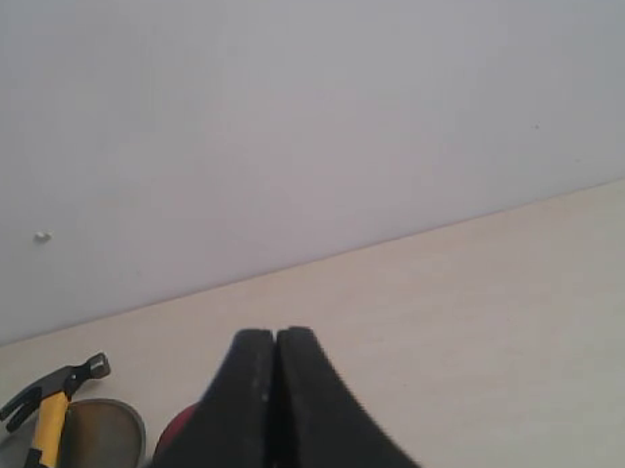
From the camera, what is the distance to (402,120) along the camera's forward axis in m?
0.650

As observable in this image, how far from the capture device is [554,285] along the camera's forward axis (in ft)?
1.901

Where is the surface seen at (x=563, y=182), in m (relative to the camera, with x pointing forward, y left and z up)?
(0.679, -0.248, 0.052)

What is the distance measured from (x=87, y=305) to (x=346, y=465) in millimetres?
785

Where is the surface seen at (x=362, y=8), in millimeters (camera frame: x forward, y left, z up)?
(591, -45, 202)

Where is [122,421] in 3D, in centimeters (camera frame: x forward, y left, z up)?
(60.7, 17.3, -17.0)

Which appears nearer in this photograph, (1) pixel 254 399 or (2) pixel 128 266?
(1) pixel 254 399

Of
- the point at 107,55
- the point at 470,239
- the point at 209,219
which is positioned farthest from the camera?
the point at 209,219

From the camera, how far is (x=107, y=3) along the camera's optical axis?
599 millimetres

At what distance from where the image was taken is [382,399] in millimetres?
535

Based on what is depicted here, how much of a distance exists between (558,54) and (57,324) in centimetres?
64.4

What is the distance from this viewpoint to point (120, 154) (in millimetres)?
688

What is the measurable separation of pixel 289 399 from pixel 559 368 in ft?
1.489

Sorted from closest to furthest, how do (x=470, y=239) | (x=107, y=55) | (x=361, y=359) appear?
(x=361, y=359) → (x=107, y=55) → (x=470, y=239)

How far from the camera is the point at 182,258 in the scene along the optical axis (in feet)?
2.488

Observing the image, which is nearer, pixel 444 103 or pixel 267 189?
pixel 444 103

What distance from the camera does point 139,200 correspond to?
0.718 m

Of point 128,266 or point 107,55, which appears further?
point 128,266

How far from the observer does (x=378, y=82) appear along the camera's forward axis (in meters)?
0.629

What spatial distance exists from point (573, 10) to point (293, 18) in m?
0.241

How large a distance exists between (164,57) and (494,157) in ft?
1.108

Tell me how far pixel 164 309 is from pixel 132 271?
0.189 ft

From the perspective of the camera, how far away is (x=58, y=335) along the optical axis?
0.813 metres
